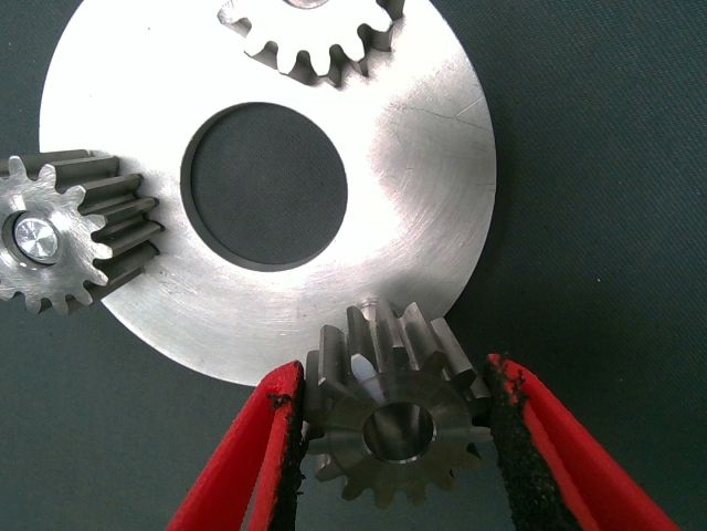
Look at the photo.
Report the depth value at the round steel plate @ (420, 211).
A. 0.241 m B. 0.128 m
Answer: B.
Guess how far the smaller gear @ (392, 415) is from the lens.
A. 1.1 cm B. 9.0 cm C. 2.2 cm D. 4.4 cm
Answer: B.
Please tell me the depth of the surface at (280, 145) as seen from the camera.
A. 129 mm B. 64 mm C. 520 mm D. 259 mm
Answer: A.
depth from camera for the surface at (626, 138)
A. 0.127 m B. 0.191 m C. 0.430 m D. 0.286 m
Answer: A.
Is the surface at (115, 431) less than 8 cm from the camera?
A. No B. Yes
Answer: A.
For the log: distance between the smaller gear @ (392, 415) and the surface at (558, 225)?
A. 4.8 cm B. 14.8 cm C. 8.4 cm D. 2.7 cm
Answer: C.
